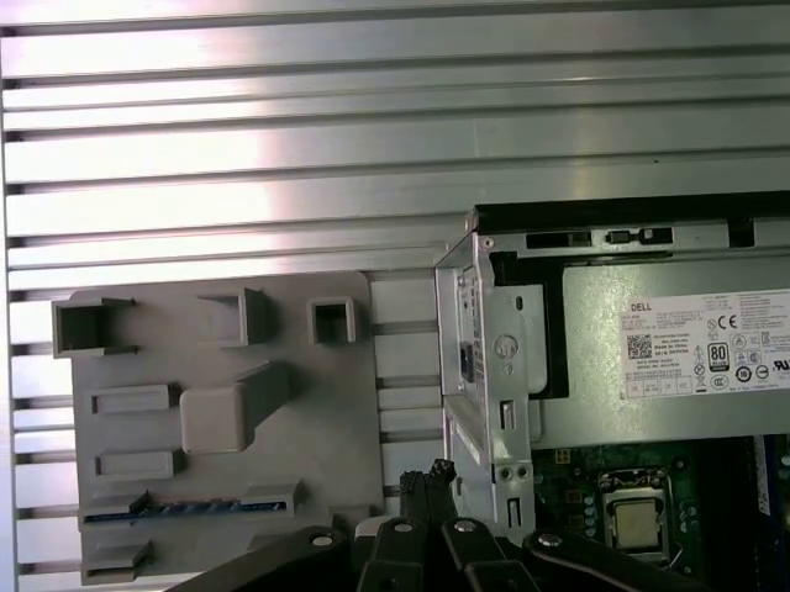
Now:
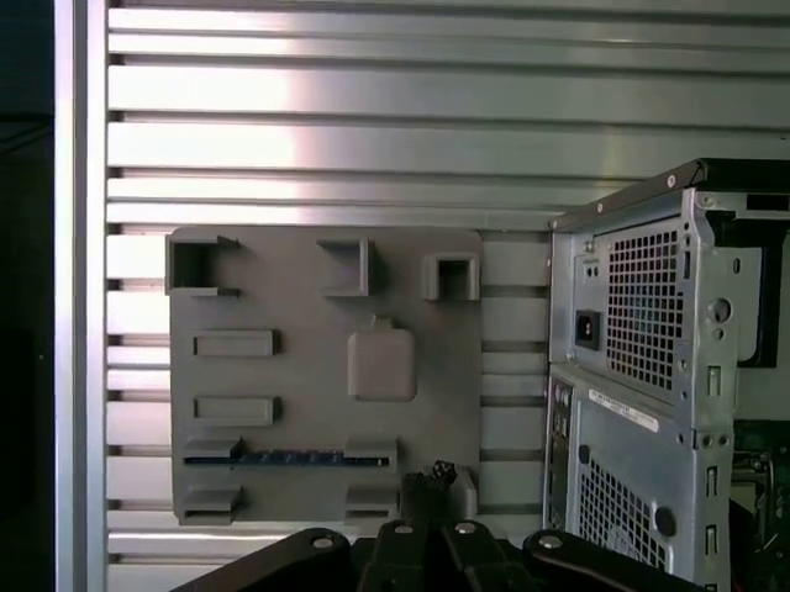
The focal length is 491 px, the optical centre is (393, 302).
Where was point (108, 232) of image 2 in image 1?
[10, 300]
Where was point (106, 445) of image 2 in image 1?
[16, 509]
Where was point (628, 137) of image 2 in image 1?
[504, 172]
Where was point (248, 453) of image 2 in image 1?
[152, 506]
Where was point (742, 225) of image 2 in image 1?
[524, 263]
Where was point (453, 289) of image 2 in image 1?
[338, 331]
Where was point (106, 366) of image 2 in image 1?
[13, 430]
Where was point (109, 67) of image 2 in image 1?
[5, 144]
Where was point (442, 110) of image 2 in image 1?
[323, 161]
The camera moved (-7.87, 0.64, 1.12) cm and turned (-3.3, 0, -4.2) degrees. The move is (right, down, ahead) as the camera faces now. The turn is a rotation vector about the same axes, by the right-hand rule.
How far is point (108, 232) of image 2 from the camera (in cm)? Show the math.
In image 1: (10, 300)
Lens distortion: small
Corrected for the turn = (10, 300) rotated by (3.3, 0, 4.2) degrees = (11, 244)
Parallax in x = 11 - 108 = -97 px
Pixels from centre = 11 - 393 = -382 px
Depth = (focal length * move right - pixels from centre * move ahead) / parallax = (491 * (-7.87) - (-382) * 1.12) / (-97) = (-3864.17 - (-427.84)) / (-97) = -3436.33 / (-97) = 35.4 cm
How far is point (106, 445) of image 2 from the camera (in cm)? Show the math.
In image 1: (16, 509)
Lens distortion: small
Corrected for the turn = (16, 509) rotated by (3.3, 0, 4.2) degrees = (11, 449)
Parallax in x = 11 - 106 = -95 px
Pixels from centre = 11 - 393 = -382 px
Depth = (focal length * move right - pixels from centre * move ahead) / parallax = (491 * (-7.87) - (-382) * 1.12) / (-95) = (-3864.17 - (-427.84)) / (-95) = -3436.33 / (-95) = 36.2 cm
